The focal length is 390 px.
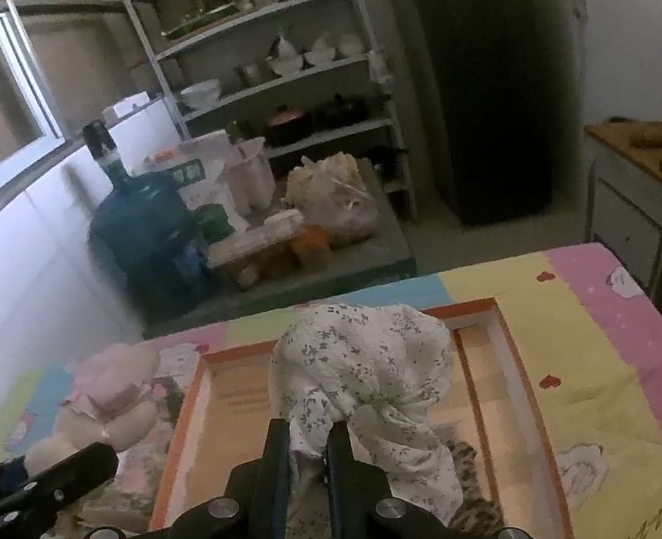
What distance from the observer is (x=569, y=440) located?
232 millimetres

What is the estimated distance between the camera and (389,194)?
2.07m

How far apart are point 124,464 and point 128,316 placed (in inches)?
34.27

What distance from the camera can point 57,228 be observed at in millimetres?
811

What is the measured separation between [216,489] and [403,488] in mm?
227

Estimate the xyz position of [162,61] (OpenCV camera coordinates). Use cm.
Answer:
(-79.8, -105.6, 161.1)

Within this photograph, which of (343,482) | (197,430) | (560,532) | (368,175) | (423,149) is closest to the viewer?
(343,482)

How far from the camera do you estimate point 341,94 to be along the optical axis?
6.303 feet

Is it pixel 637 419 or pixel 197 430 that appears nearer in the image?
pixel 637 419

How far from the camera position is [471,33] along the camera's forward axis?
1386 mm

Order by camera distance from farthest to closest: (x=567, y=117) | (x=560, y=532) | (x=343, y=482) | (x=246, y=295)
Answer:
(x=567, y=117) > (x=246, y=295) > (x=560, y=532) > (x=343, y=482)

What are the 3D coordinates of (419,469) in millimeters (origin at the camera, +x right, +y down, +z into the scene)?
(32, 68, 121)

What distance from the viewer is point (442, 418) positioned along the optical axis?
0.28 m

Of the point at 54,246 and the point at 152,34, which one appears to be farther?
the point at 152,34

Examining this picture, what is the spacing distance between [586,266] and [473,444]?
259 millimetres

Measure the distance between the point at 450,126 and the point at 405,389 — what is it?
174.2 centimetres

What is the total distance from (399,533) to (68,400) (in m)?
0.18

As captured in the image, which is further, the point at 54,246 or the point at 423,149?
the point at 423,149

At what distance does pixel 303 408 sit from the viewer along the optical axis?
115 millimetres

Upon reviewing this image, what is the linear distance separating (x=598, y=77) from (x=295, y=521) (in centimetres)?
192.5

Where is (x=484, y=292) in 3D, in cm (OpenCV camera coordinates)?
(16.2, 2.0, 39.2)

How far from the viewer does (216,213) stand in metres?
1.28

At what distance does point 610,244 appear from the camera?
0.92 metres
